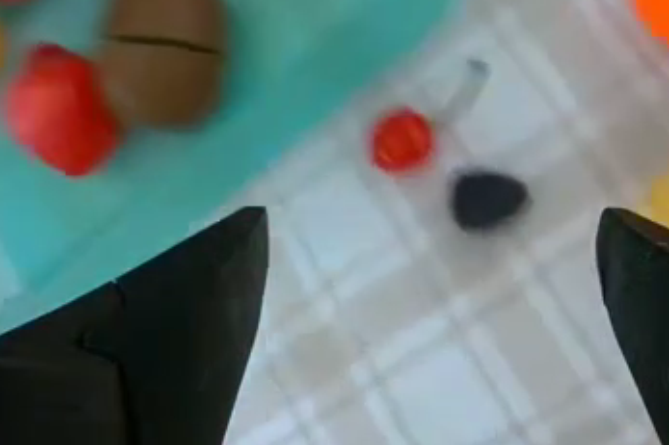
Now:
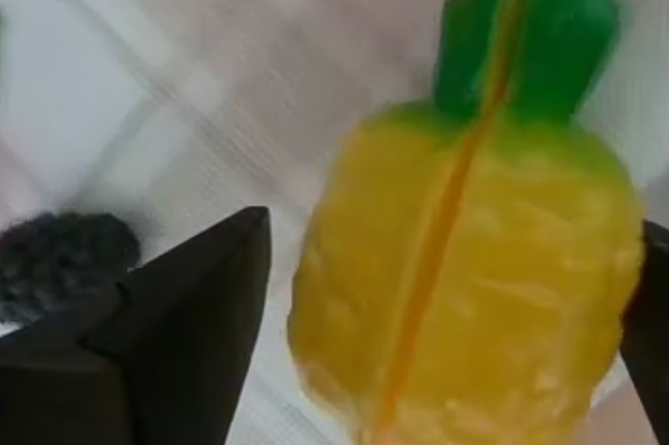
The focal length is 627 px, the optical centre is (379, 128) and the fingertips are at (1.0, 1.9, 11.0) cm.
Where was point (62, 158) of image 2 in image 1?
[490, 148]
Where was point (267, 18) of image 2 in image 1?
[634, 100]
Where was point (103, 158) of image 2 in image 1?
[515, 152]
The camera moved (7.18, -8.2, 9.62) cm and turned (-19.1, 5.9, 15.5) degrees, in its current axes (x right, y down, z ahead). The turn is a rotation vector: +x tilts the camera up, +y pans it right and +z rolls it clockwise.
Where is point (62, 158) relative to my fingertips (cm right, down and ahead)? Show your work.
Same point in image 1: (490, 148)
Lens distortion: small
With the camera's turn undone = (490, 148) rotated by (19.1, -5.9, -15.5) degrees = (401, -87)
Parallax in x = 401 - 62 = 339 px
Pixels from centre = 401 - 379 = 22 px
Depth = (focal length * move right - pixels from centre * move ahead) / parallax = (627 * 7.18 - 22 * 9.62) / 339 = (4501.86 - 211.64) / 339 = 4290.22 / 339 = 12.7 cm
Right of the camera = (x - centre x) * depth / focal length = (62 - 379) * 12.7 / 627 = -6.4 cm
Down from the camera = (y - centre y) * depth / focal length = (158 - 128) * 12.7 / 627 = 0.6 cm
From the fingertips = (right, down, depth) - fingertips = (-6.4, 0.6, 12.7) - (1.0, 1.9, 11.0) = (-7.4, -1.3, 1.7) cm
Between the fingers? no
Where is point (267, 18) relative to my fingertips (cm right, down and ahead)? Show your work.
Same point in image 1: (634, 100)
Lens distortion: small
With the camera's turn undone = (634, 100) rotated by (19.1, -5.9, -15.5) degrees = (534, -178)
Parallax in x = 534 - 267 = 267 px
Pixels from centre = 534 - 379 = 155 px
Depth = (focal length * move right - pixels from centre * move ahead) / parallax = (627 * 7.18 - 155 * 9.62) / 267 = (4501.86 - 1491.1) / 267 = 3010.76 / 267 = 11.3 cm
Right of the camera = (x - centre x) * depth / focal length = (267 - 379) * 11.3 / 627 = -2.0 cm
Down from the camera = (y - centre y) * depth / focal length = (18 - 128) * 11.3 / 627 = -2.0 cm
From the fingertips = (right, down, depth) - fingertips = (-2.0, -2.0, 11.3) - (1.0, 1.9, 11.0) = (-3.0, -3.9, 0.3) cm
Between the fingers? no
